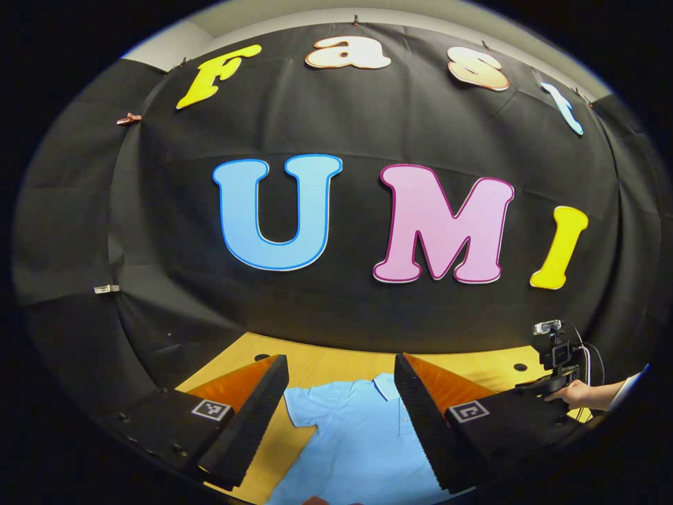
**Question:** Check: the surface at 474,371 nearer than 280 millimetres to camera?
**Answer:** no

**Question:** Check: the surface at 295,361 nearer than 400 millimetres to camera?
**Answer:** no

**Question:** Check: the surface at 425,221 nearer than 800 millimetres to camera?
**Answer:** yes

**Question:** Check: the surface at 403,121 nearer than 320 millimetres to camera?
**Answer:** no

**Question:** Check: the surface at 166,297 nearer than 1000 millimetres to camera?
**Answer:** yes

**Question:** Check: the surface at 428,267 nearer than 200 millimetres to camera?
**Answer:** no

